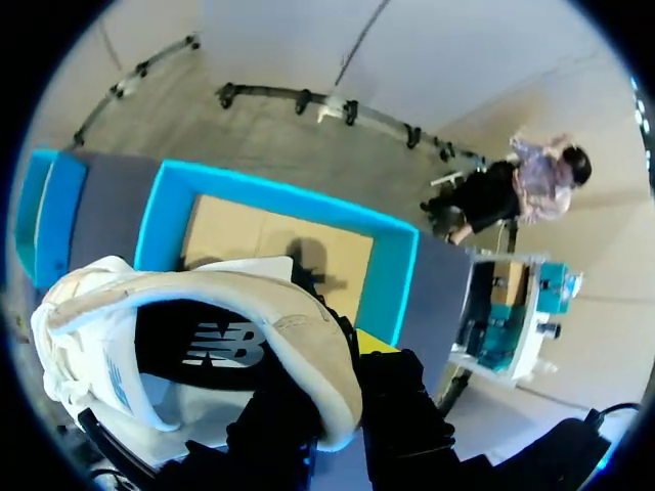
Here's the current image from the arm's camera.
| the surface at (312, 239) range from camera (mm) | 389 |
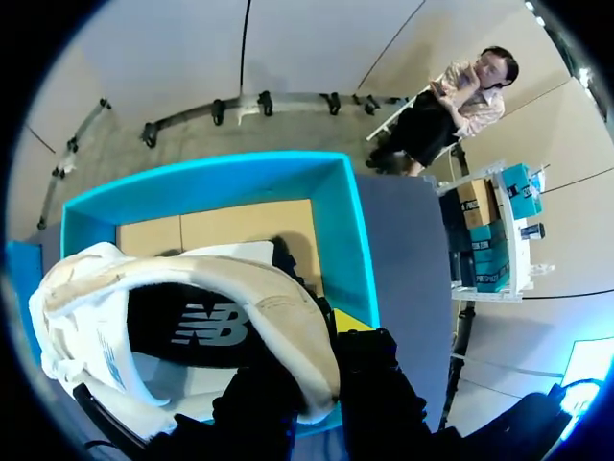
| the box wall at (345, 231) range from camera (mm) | 216 |
